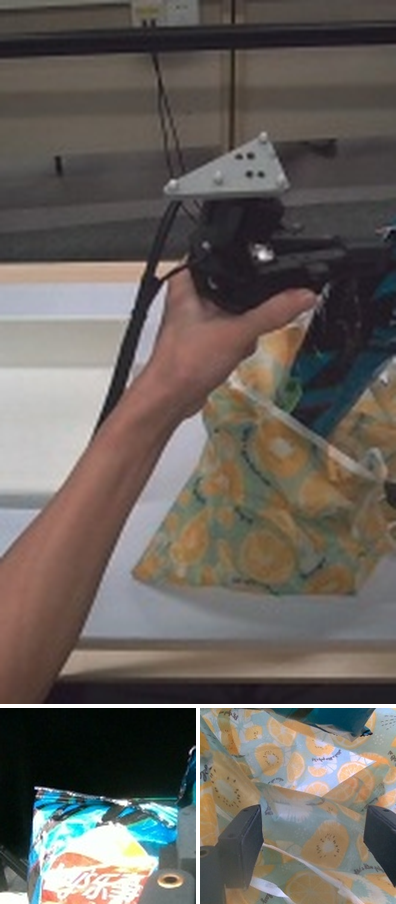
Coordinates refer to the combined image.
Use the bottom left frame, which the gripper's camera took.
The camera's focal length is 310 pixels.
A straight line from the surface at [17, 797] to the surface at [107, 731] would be 1.9 feet long.
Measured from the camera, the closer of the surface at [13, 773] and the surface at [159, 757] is the surface at [159, 757].
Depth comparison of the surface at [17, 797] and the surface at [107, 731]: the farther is the surface at [17, 797].
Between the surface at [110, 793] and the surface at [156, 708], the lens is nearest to the surface at [156, 708].
